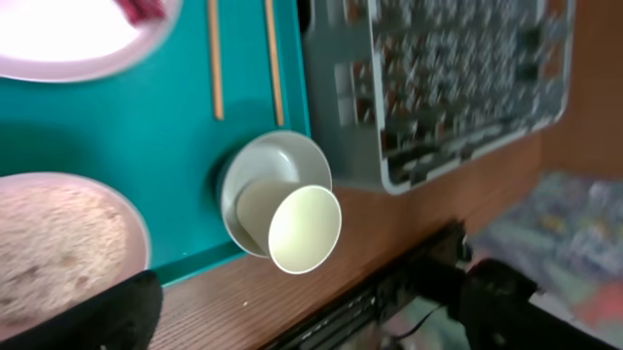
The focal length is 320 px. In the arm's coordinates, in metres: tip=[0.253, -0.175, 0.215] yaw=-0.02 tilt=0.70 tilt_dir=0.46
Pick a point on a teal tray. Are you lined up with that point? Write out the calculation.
Teal tray: pixel (124, 129)
Where the gripper would land if it went straight down: (156, 181)
Offset right in the image: about -0.022 m
Offset up in the image: about 0.045 m
Image right, in the arm's axes = (cos(yaw), sin(yaw)) = (cos(-0.02), sin(-0.02)) = (1.000, -0.020)
Image up, in the arm's axes = (-sin(yaw), cos(yaw)) = (0.020, 1.000)
Move = offset right * image right + offset up * image up = -0.022 * (1.000, -0.020) + 0.045 * (0.020, 1.000) = (-0.021, 0.045) m
Target = tip + move = (0.253, -0.175) + (-0.021, 0.045) = (0.232, -0.130) m
Length of the move = sqrt((-0.021)^2 + 0.045^2) = 0.050 m
Lined up (within 0.02 m)? 0.050 >= 0.02, so no
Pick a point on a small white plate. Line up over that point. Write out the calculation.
Small white plate: pixel (282, 156)
Where the gripper would land if it went straight down: (156, 181)
Offset right in the image: about 0.122 m
Offset up in the image: about 0.017 m
Image right, in the arm's axes = (cos(yaw), sin(yaw)) = (cos(-0.02), sin(-0.02)) = (1.000, -0.020)
Image up, in the arm's axes = (-sin(yaw), cos(yaw)) = (0.020, 1.000)
Move = offset right * image right + offset up * image up = 0.122 * (1.000, -0.020) + 0.017 * (0.020, 1.000) = (0.122, 0.015) m
Target = tip + move = (0.253, -0.175) + (0.122, 0.015) = (0.375, -0.160) m
Length of the move = sqrt(0.122^2 + 0.015^2) = 0.123 m
Lined up already (within 0.02 m)? 0.123 >= 0.02, so no
